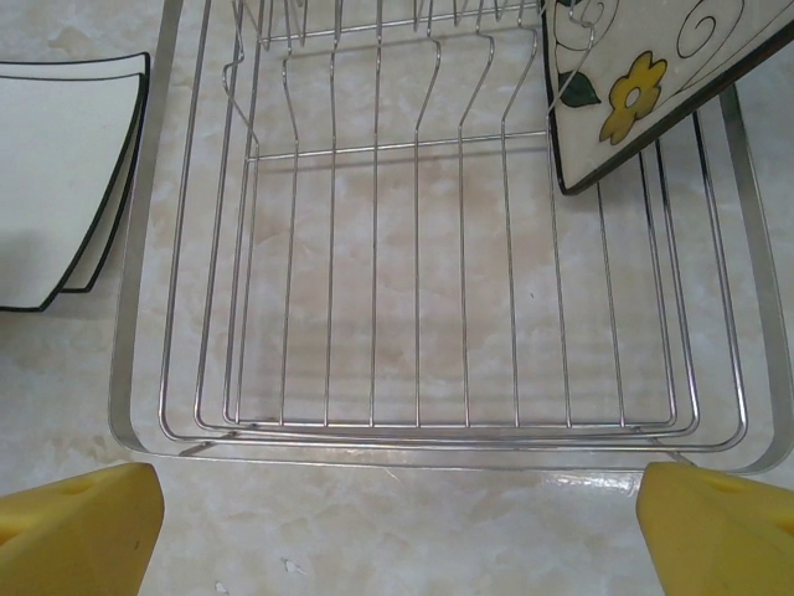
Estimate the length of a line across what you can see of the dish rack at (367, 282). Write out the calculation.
True size: about 47.1 cm
Opposite edges: (128, 230), (767, 237)
Size in the image = sqrt((767 - 128)^2 + (237 - 230)^2) = 639 px
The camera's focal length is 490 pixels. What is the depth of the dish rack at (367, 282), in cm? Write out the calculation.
Distance = focal length * true size / size in the image = 490 * 47.1 / 639 = 36.1 cm
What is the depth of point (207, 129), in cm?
41.6
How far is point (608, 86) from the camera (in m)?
0.285
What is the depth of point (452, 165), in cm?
36.6
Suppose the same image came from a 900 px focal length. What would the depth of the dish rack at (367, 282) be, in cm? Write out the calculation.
Distance = focal length * true size / size in the image = 900 * 47.1 / 639 = 66.3 cm
